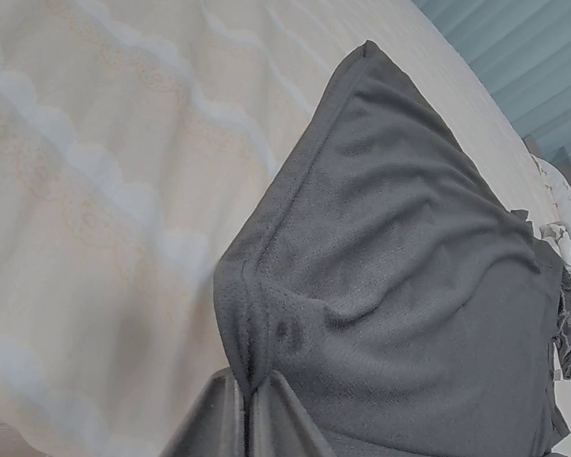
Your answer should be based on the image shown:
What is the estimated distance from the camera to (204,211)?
13.2 cm

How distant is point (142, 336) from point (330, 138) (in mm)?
166

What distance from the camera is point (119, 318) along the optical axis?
0.097 m

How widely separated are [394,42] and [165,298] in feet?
1.780

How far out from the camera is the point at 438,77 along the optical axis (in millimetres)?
540

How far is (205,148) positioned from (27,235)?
0.294ft

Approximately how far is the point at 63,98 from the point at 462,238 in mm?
327

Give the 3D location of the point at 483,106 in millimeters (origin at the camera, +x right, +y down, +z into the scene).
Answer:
(602, -353, 788)

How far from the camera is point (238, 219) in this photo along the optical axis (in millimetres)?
140

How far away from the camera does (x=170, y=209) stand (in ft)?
0.401

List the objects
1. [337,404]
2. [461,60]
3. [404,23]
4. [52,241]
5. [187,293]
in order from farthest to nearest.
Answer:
[461,60] → [404,23] → [337,404] → [187,293] → [52,241]

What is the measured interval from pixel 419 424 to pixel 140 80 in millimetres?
260

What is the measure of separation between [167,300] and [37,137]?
3.44 inches

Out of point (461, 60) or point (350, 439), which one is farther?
point (461, 60)

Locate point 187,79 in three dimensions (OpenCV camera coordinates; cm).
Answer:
(-5.3, -8.3, 15.0)

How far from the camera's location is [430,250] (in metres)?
0.225

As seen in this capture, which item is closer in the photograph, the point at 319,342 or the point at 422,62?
the point at 319,342

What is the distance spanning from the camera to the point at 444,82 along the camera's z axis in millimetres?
560

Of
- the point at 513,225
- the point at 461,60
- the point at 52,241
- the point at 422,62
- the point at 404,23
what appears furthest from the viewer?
the point at 461,60

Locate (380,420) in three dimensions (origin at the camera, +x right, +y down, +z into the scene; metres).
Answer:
(0.056, 0.107, 0.152)

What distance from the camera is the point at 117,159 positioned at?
11.4 centimetres

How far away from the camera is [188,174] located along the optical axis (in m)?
0.133

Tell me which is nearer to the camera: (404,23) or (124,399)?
(124,399)
